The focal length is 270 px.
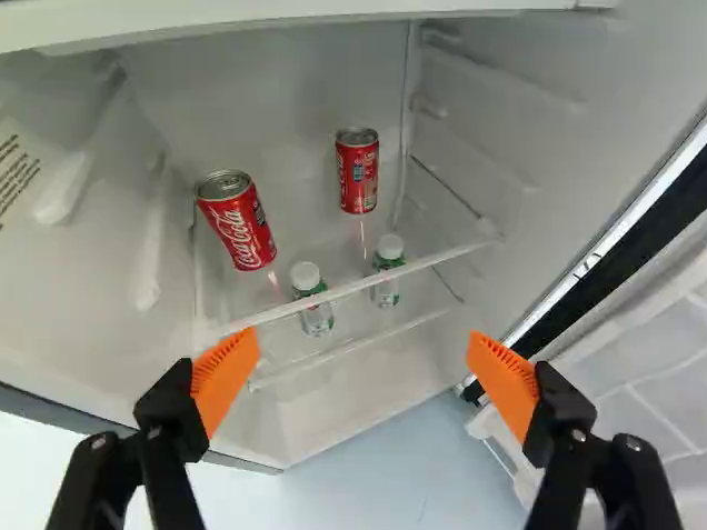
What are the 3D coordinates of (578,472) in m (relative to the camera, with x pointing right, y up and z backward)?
(0.078, -0.072, -0.082)

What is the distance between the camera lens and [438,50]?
1.214ft

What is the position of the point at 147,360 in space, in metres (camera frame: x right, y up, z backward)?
(-0.147, -0.068, -0.191)

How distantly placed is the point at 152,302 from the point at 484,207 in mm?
401

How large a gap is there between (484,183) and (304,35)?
308 millimetres

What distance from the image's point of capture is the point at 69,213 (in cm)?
16.1

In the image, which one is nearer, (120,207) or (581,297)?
(120,207)

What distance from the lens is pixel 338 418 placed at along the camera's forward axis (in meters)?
0.55

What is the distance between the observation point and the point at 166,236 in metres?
0.28

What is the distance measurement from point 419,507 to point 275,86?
0.72m

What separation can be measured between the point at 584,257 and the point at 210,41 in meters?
0.50

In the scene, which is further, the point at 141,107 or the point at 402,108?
the point at 402,108

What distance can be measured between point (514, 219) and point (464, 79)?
0.19 metres

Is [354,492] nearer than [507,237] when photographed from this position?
No

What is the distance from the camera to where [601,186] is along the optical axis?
0.770 feet

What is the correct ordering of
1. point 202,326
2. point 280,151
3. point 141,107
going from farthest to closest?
point 280,151 > point 141,107 > point 202,326

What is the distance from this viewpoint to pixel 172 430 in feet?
0.35

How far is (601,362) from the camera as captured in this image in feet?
0.77

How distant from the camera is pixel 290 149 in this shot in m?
0.44

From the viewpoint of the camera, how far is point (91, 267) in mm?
167

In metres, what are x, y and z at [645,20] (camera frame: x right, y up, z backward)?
(0.209, 0.176, -0.173)

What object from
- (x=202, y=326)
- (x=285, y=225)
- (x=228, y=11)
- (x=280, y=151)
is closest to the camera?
(x=228, y=11)

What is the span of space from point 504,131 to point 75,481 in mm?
423
